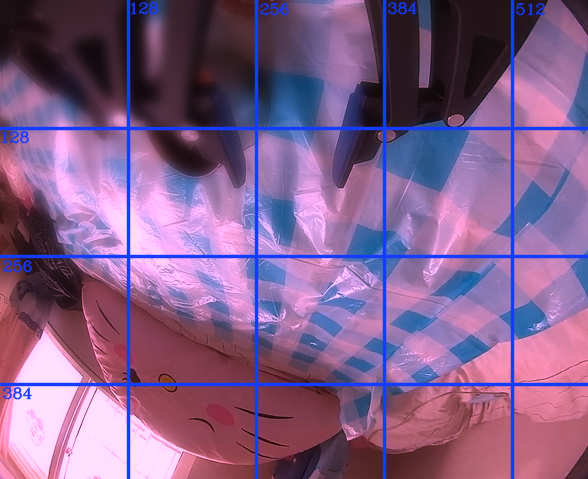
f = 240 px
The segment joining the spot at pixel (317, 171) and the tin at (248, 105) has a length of 2.9 inches.
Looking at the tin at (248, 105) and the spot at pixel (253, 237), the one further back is the spot at pixel (253, 237).
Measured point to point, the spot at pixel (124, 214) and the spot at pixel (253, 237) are 9.9 inches apart.
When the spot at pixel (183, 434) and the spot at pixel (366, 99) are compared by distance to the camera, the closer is the spot at pixel (366, 99).
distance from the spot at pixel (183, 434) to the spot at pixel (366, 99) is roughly 36.8 inches
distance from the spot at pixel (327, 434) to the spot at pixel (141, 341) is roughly 26.4 inches
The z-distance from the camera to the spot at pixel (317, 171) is 7.1 inches.
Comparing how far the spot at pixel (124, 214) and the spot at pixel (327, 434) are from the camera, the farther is the spot at pixel (327, 434).
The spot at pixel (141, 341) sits 25.1 inches from the camera.
